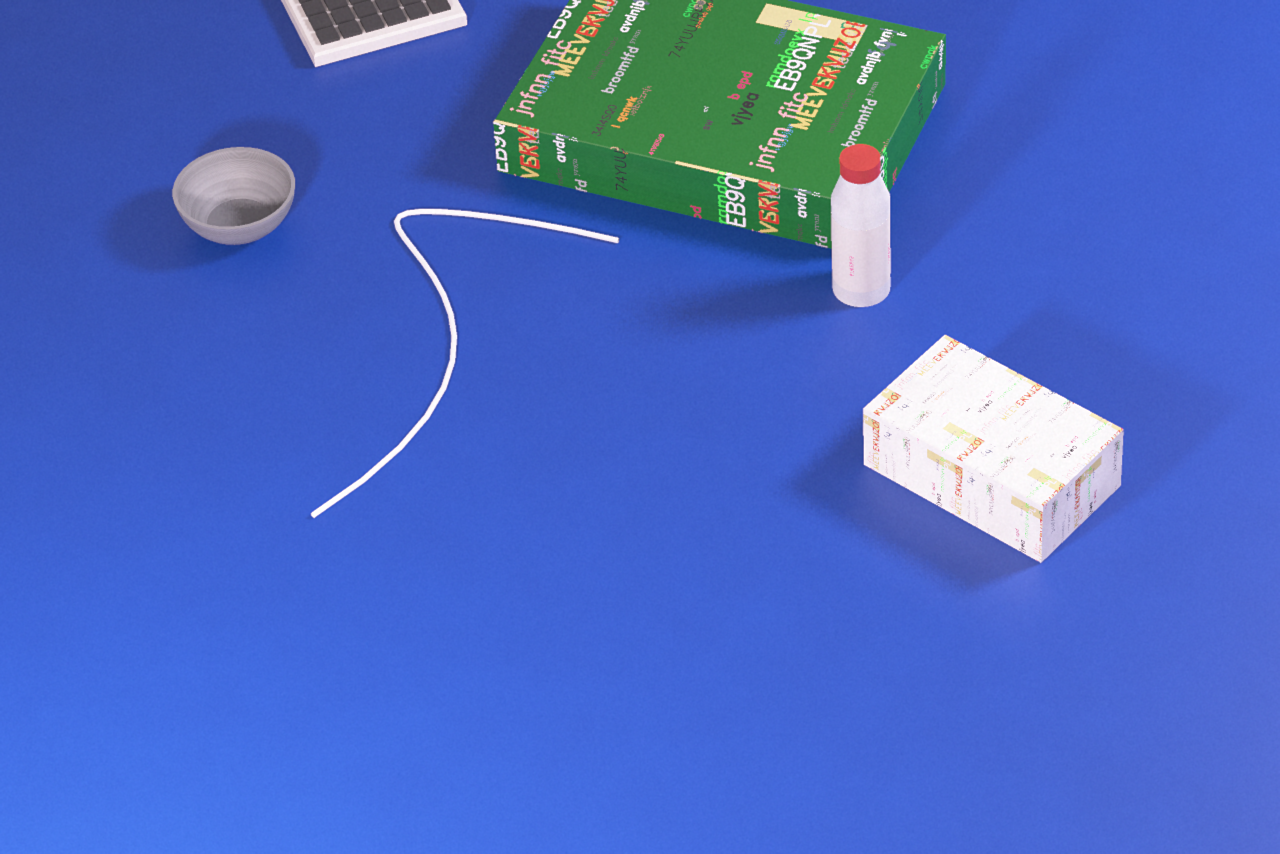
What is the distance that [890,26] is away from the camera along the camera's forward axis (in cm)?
334.8

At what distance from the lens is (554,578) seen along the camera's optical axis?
9.899 ft

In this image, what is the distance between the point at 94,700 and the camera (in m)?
2.955

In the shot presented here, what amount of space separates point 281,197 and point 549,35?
0.832ft

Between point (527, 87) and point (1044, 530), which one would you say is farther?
point (527, 87)

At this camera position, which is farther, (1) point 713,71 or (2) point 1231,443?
(1) point 713,71

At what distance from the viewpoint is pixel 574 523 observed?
3054 mm

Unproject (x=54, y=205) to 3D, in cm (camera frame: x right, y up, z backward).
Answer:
(-45.8, 17.3, -332.2)

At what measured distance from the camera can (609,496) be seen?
10.078 ft

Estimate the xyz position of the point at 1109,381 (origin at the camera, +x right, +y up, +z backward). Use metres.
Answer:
(0.347, 0.034, -3.132)

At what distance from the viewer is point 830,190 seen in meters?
3.215

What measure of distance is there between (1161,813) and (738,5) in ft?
2.767

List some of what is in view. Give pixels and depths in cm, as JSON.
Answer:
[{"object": "bottle", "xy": [860, 229], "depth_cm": 314.4}]

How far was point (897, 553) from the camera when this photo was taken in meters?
3.019

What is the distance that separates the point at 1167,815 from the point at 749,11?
0.836 metres

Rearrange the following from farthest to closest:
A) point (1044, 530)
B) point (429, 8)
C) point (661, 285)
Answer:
point (429, 8)
point (661, 285)
point (1044, 530)

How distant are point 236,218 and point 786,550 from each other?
21.92 inches

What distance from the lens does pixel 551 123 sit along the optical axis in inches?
129.30
